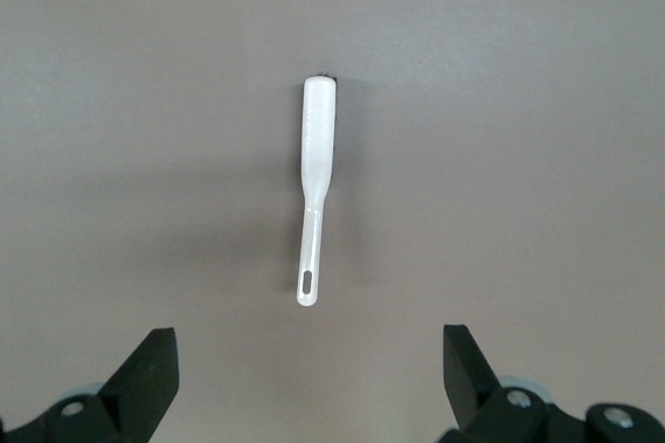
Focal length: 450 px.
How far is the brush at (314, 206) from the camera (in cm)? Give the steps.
True size ≈ 27.2 cm
Opposite edges: (311, 306), (320, 77)
Size in pixels = √((320 − 311)² + (306 − 77)²) = 229 px
Distance from the camera = focal length × true size ÷ size in pixels = 450 × 27.2 ÷ 229 = 53.4 cm
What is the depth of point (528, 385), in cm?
60.1
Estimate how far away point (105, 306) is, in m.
0.63
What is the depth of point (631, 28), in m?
0.56
